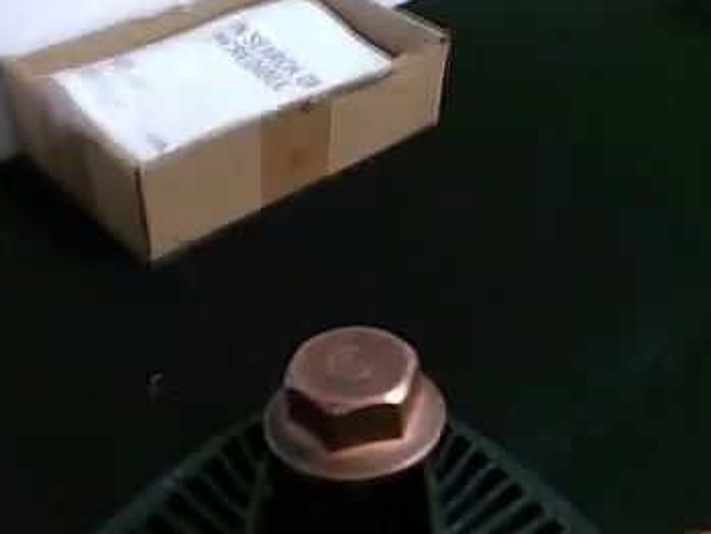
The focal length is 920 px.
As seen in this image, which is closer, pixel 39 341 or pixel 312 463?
pixel 312 463

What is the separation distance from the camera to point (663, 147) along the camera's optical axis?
1.579ft

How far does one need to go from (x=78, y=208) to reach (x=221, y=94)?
7.9 cm

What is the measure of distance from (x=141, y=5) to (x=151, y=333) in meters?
0.173

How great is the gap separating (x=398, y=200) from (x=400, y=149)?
1.66 inches

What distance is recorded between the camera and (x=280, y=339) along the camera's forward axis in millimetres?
359

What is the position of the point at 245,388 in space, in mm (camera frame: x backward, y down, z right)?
(-340, 44, -40)

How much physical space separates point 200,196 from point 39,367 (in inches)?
3.61

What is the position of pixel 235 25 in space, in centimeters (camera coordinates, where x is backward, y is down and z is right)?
(-46.2, -11.9, -5.9)

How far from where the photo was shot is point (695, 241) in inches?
16.70

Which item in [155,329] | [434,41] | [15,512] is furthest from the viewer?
[434,41]

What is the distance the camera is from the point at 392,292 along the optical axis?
0.384 metres

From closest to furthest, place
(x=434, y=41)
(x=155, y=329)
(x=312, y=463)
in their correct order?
(x=312, y=463) → (x=155, y=329) → (x=434, y=41)

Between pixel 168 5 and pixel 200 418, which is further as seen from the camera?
pixel 168 5

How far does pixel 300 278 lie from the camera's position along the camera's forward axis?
38.7 cm

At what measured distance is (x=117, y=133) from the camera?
37.8 centimetres

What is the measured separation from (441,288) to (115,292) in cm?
13.1

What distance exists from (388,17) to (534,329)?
18.6 cm

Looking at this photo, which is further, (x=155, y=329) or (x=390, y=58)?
(x=390, y=58)

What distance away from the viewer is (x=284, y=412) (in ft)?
0.363

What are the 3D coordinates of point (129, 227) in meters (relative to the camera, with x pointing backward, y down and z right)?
(-0.381, -0.016, -0.091)

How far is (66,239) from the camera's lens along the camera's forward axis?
39.6 centimetres

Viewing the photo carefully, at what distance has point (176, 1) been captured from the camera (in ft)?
1.497
